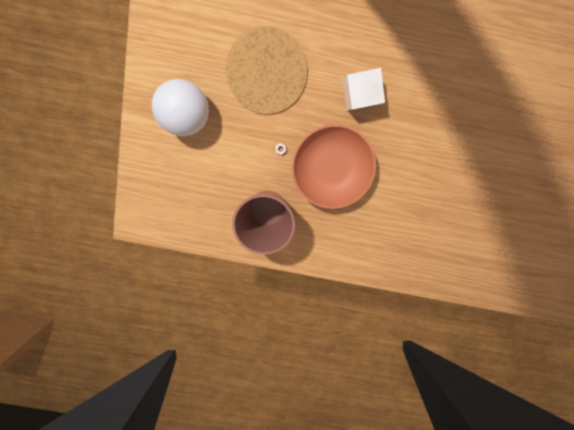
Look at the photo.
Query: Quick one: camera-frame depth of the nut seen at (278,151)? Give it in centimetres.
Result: 45.9 centimetres
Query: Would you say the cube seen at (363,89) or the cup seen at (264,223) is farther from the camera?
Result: the cup
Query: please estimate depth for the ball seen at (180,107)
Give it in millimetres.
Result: 388 millimetres
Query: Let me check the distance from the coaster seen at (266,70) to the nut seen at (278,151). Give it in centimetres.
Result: 10.3 centimetres
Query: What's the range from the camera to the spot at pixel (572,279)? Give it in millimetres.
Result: 518 millimetres
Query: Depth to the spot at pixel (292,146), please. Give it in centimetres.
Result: 46.4 centimetres
